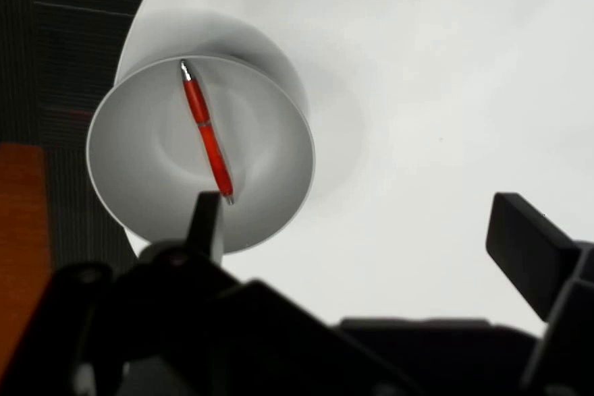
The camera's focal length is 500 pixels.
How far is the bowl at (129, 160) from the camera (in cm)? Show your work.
Physical size ~ 17.5 cm
Edges: (88, 134), (315, 169)
Size in the image = sqrt((315 - 88)**2 + (169 - 134)**2) = 230 px
Distance from the camera = focal length * physical size / size in the image = 500 * 17.5 / 230 = 38.0 cm
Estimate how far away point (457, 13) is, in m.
0.387
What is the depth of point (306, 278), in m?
0.506
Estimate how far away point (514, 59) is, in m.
0.404
